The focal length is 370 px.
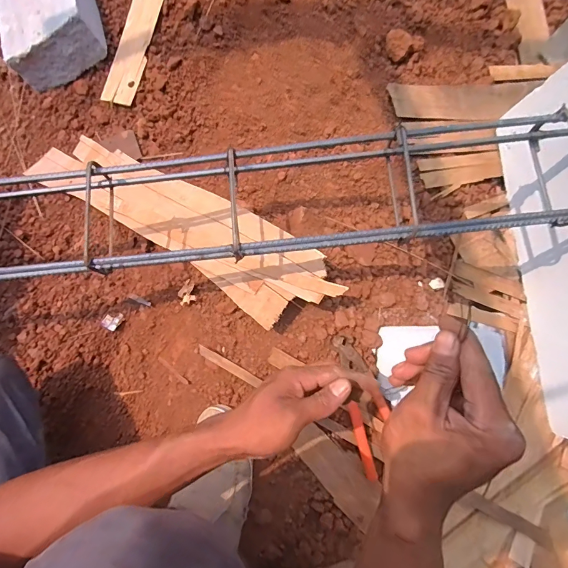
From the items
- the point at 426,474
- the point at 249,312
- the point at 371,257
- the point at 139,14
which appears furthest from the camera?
the point at 139,14

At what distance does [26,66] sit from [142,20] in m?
0.272

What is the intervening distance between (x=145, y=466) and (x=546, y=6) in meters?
1.222

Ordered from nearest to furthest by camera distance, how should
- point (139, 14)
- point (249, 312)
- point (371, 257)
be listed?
point (249, 312)
point (371, 257)
point (139, 14)

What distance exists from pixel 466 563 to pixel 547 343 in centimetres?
38.1

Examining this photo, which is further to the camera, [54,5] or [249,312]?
[54,5]

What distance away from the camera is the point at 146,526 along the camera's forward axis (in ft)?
0.691

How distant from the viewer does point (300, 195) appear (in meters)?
0.641

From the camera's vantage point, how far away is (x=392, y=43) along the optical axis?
0.741 metres

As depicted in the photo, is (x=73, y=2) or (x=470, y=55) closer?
(x=73, y=2)

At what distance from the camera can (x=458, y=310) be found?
0.690m

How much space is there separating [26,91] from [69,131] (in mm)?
143

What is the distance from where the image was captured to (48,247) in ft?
2.334

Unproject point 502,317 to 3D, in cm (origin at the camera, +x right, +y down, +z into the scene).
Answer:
(39.4, 5.7, 72.2)

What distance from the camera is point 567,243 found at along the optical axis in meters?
0.635

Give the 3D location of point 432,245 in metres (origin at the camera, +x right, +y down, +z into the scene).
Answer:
(0.265, -0.074, 0.697)

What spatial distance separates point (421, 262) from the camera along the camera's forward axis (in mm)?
675

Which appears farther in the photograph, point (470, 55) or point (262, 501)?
point (470, 55)

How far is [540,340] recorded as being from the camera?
0.716m

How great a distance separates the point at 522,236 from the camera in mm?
734

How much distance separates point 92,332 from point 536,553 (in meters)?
0.825

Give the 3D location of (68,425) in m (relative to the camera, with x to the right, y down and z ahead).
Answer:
(-0.402, 0.260, 0.656)

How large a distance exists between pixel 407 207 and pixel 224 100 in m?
0.408
